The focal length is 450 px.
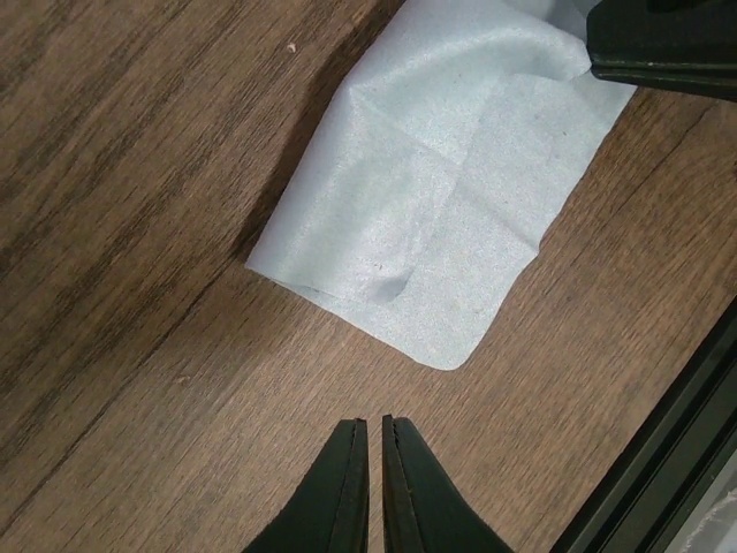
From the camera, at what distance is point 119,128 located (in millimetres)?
104

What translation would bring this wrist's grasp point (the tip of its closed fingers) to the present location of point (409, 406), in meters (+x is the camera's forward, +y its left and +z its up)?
(0.053, -0.011, -0.007)

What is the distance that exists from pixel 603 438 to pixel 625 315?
53mm

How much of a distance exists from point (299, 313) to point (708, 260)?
0.562ft

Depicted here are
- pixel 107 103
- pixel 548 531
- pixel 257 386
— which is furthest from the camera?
pixel 548 531

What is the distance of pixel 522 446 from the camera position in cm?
17.0

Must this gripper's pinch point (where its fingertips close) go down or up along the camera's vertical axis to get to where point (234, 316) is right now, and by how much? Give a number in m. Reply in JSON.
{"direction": "up", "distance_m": 0.025}

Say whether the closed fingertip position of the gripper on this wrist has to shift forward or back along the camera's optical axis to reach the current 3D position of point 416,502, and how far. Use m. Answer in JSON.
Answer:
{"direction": "back", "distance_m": 0.036}

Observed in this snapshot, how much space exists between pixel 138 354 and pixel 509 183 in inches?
4.66

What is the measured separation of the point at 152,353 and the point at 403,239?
0.075 metres

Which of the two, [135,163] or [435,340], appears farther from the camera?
[435,340]

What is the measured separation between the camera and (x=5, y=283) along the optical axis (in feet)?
0.337

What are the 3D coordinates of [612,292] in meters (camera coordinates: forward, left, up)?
(0.170, -0.091, -0.004)

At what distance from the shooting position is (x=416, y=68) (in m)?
0.115

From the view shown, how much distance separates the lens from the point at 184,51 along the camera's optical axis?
0.347ft

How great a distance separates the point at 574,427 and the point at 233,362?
5.31 inches

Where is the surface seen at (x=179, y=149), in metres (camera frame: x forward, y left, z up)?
(0.110, 0.047, 0.032)

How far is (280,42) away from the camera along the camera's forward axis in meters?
0.112

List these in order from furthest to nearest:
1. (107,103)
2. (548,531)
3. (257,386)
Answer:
(548,531) → (257,386) → (107,103)

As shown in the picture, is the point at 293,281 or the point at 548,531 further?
the point at 548,531

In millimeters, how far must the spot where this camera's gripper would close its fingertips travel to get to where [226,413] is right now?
53

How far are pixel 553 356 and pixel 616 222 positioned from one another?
0.177 ft

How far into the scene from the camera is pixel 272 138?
11.7 cm

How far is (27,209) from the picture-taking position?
10.1 centimetres

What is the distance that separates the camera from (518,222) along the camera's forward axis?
0.483 ft

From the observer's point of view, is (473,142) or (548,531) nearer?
(473,142)

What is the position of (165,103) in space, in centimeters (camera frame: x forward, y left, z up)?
(10.6, 5.0, 4.2)
